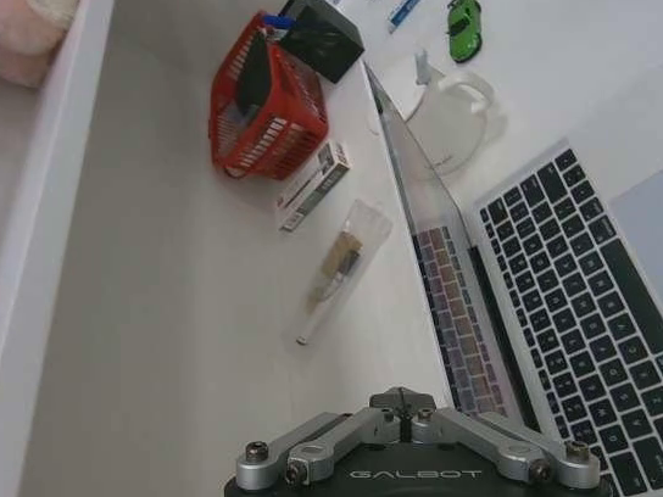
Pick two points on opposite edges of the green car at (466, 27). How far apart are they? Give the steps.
Actual size ≈ 3.7 cm
Opposite edges: (449, 28), (481, 27)
Size in pixels = √((481 − 449)² + (28 − 27)²) = 32 px
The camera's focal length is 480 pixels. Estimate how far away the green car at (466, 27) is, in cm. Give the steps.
Depth = focal length × actual size ÷ size in pixels = 480 × 3.7 ÷ 32 = 55.5 cm
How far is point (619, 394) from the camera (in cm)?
33.9
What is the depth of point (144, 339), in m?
0.53
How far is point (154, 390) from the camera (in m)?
0.51
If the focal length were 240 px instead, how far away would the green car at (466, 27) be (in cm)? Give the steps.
Depth = focal length × actual size ÷ size in pixels = 240 × 3.7 ÷ 32 = 27.8 cm
